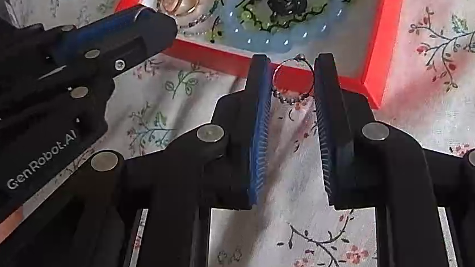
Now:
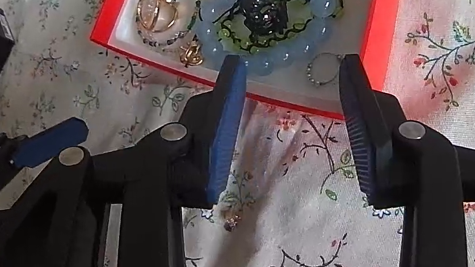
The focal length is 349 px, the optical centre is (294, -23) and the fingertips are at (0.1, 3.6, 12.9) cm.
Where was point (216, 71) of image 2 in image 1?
[237, 49]
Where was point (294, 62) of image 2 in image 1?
[311, 40]
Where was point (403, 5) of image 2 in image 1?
[407, 0]
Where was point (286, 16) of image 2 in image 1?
[305, 0]
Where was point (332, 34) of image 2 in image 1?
[346, 16]
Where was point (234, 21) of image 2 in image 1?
[256, 5]
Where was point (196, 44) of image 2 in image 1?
[217, 26]
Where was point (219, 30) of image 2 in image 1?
[241, 13]
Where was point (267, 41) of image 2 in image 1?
[287, 22]
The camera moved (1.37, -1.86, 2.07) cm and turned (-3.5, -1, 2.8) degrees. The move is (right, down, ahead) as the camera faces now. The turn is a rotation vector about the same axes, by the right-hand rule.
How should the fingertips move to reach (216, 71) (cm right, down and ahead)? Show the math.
Same point in image 1: (237, 49)
Lens distortion: small
Corrected for the turn = (237, 49) rotated by (3.5, 1, -2.8) degrees = (247, 29)
Parallax in y = 29 - 71 = -42 px
Pixels from centre = 29 - (-23) = 52 px
Depth = (focal length * move down - pixels from centre * move ahead) / parallax = (349 * (-1.86) - 52 * 2.07) / (-42) = (-649.14 - 107.64) / (-42) = -756.78 / (-42) = 18.0 cm
Right of the camera: about -4.2 cm
Down from the camera: about 5.1 cm
From the fingertips = (right, down, depth) - fingertips = (-4.2, 5.1, 18.0) - (0.1, 3.6, 12.9) = (-4.3, 1.5, 5.1) cm
Would the fingertips close on that exact spot? no
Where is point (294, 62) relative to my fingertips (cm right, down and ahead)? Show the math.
Same point in image 1: (311, 40)
Lens distortion: small
Corrected for the turn = (311, 40) rotated by (3.5, 1, -2.8) degrees = (319, 17)
Parallax in y = 17 - 62 = -45 px
Pixels from centre = 17 - (-23) = 40 px
Depth = (focal length * move down - pixels from centre * move ahead) / parallax = (349 * (-1.86) - 40 * 2.07) / (-45) = (-649.14 - 82.8) / (-45) = -731.94 / (-45) = 16.3 cm
Right of the camera = (x - centre x) * depth / focal length = (294 - 294) * 16.3 / 349 = 0.0 cm
Down from the camera = (y - centre y) * depth / focal length = (62 - (-23)) * 16.3 / 349 = 4.0 cm
From the fingertips = (right, down, depth) - fingertips = (0.0, 4.0, 16.3) - (0.1, 3.6, 12.9) = (-0.1, 0.4, 3.4) cm
Would the fingertips close on that exact spot? no
